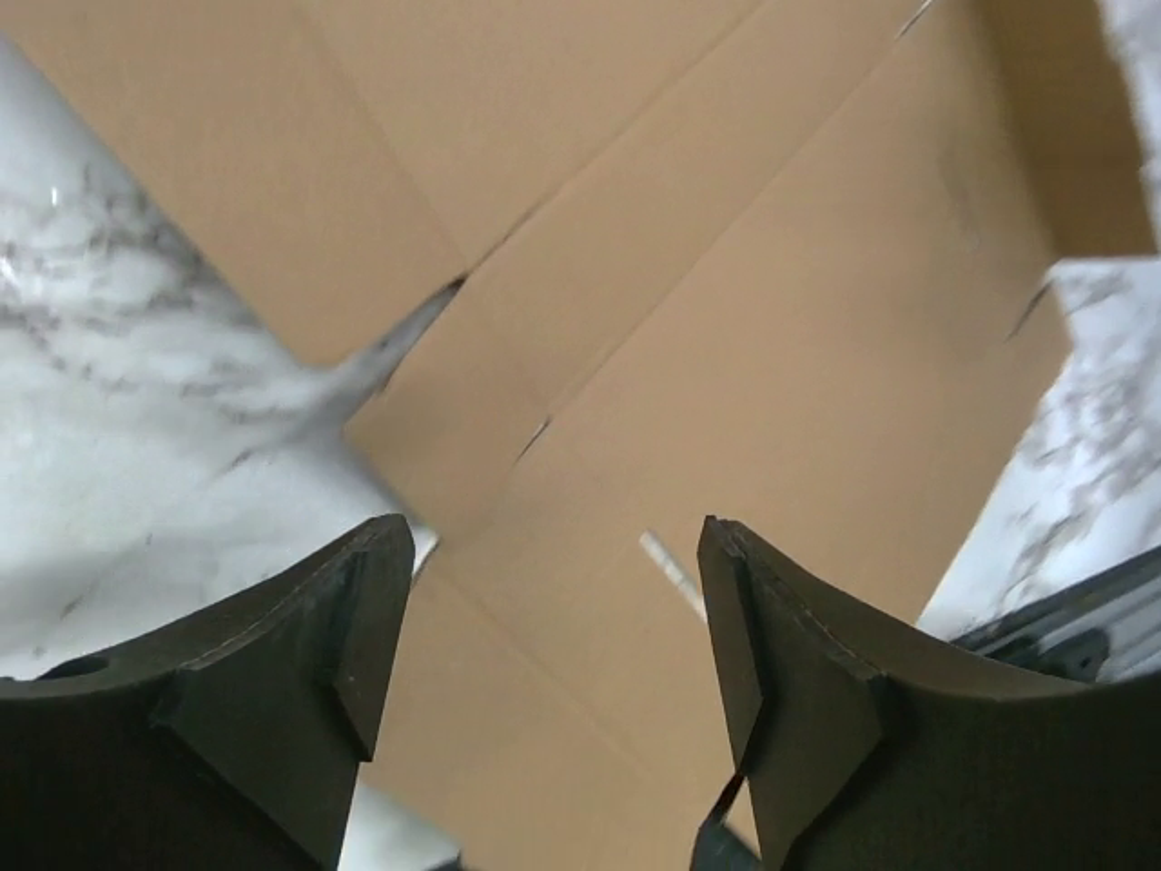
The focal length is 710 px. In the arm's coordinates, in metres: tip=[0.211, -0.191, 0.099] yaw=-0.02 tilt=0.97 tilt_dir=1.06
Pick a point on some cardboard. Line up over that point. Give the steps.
Cardboard: pixel (755, 231)
Spot straight below the gripper: (408, 492)
Error right in the image ≈ 0.147 m
Error up in the image ≈ 0.098 m
Image right, in the arm's axes = (cos(yaw), sin(yaw)) = (cos(-0.02), sin(-0.02)) = (1.000, -0.020)
Image up, in the arm's axes = (-sin(yaw), cos(yaw)) = (0.020, 1.000)
Move = error right × image right + error up × image up = 0.147 × (1.000, -0.020) + 0.098 × (0.020, 1.000) = (0.149, 0.095) m
New position = tip + move = (0.211, -0.191) + (0.149, 0.095) = (0.360, -0.096) m
Distance to move = √(0.149² + 0.095²) = 0.177 m
Lined up before moving (within 0.02 m)? 0.177 ≥ 0.02, so no
